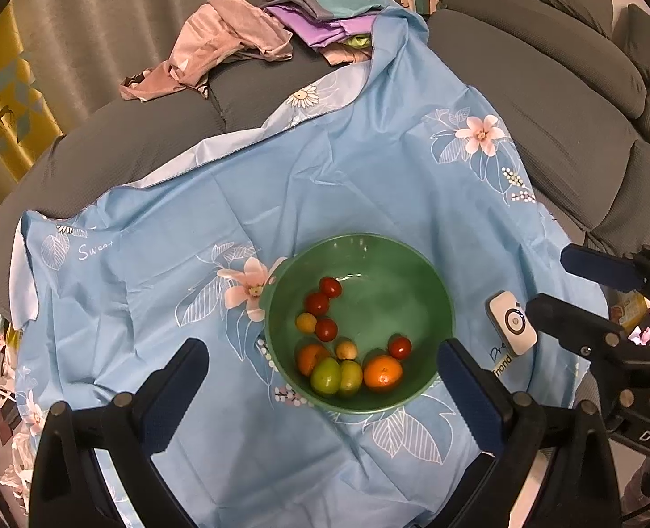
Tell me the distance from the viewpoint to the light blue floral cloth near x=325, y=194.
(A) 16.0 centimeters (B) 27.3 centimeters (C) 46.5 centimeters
C

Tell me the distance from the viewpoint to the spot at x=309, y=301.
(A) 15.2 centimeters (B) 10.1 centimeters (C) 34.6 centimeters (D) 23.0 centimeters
C

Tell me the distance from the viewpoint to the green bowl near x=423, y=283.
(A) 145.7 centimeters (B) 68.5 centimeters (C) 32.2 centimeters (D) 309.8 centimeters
C

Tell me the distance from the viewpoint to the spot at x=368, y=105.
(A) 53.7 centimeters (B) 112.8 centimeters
A

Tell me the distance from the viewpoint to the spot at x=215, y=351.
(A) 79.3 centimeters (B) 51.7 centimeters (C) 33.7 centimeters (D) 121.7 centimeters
C

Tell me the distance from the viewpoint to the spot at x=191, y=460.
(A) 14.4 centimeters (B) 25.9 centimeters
B

